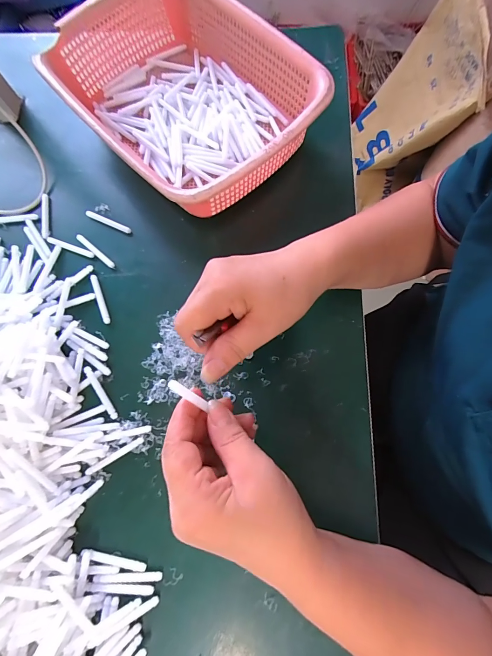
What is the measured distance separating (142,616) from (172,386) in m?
0.217

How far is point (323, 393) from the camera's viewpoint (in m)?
0.320

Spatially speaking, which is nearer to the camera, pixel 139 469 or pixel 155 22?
pixel 139 469

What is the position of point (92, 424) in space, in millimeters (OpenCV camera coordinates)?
(-147, 94, 324)

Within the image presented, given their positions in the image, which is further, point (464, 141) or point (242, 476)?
point (464, 141)

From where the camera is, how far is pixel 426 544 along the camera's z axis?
1.217ft

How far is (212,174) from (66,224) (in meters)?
0.181

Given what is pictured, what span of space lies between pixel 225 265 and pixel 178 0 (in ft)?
1.258

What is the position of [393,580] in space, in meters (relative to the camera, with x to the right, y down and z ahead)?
(0.104, 0.176, 0.221)

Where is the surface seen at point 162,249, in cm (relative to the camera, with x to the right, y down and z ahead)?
(-9.2, -8.8, 37.0)

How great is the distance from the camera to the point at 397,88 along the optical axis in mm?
965

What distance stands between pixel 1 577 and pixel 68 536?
1.90 inches

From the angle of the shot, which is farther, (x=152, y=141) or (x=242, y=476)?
(x=152, y=141)

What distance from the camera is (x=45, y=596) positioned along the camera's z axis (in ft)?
0.890

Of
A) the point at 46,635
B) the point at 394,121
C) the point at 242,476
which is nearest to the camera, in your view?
the point at 242,476

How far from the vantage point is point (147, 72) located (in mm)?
423

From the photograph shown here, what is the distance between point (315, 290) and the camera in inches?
9.91

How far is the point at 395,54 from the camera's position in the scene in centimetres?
111.3

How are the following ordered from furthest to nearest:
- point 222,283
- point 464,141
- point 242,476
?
point 464,141 → point 222,283 → point 242,476

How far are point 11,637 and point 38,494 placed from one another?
9.5 centimetres

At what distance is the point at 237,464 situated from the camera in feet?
0.669

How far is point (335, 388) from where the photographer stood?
0.320 meters

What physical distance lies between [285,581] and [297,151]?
1.330 feet
